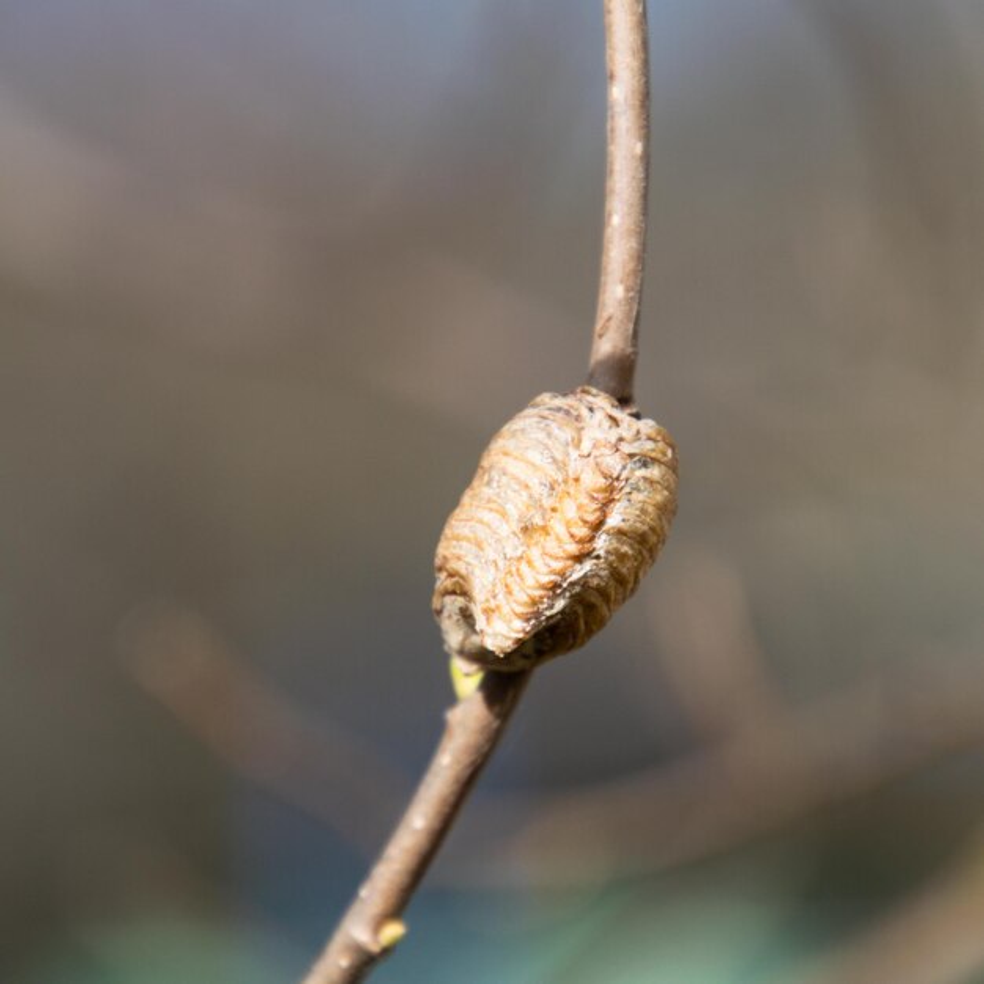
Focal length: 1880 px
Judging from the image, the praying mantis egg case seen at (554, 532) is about 1 in long.
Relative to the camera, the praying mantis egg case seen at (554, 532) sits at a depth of 6 in.
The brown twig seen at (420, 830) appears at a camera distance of 6 in.
